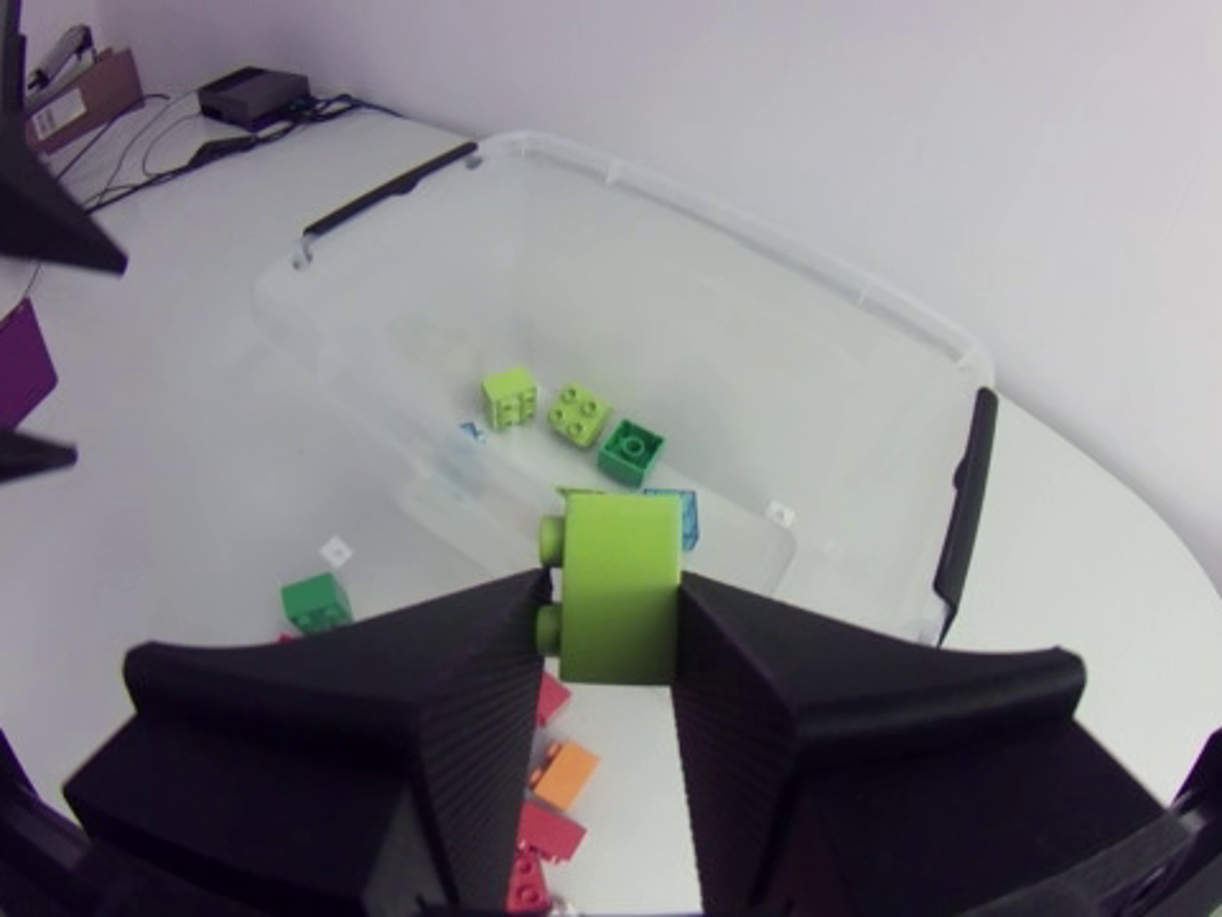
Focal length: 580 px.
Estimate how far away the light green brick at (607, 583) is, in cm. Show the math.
Physical span ≈ 3.0 cm
Opposite edges: (602, 684), (613, 491)
Apparent span = √((613 - 602)² + (684 - 491)²) = 193 px
Distance = focal length × physical span / apparent span = 580 × 3.0 / 193 = 9.0 cm
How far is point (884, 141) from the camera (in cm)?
41.4
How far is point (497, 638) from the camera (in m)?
0.06
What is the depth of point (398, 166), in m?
0.61
